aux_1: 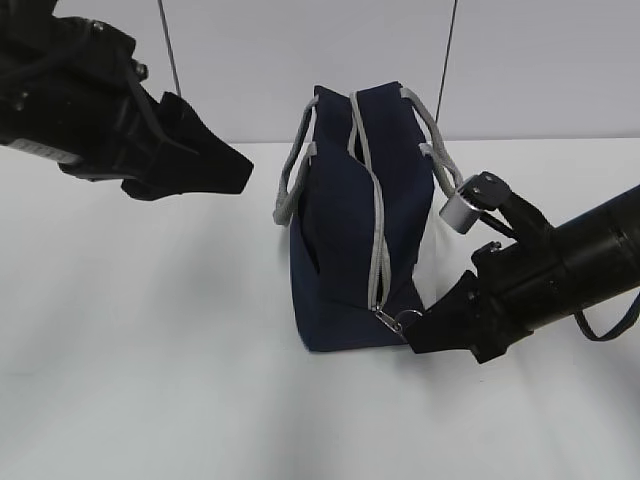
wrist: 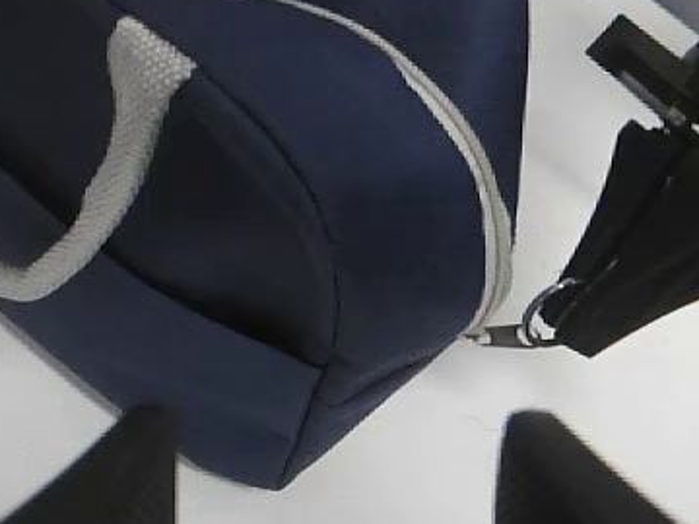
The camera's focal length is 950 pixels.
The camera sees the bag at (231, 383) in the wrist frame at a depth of 307 mm.
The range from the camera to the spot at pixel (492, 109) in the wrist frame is 248 mm.
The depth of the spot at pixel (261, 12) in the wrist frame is 224 mm.
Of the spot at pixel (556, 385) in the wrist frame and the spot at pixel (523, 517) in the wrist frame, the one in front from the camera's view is the spot at pixel (523, 517) in the wrist frame.
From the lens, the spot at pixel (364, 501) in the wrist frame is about 391 mm away.
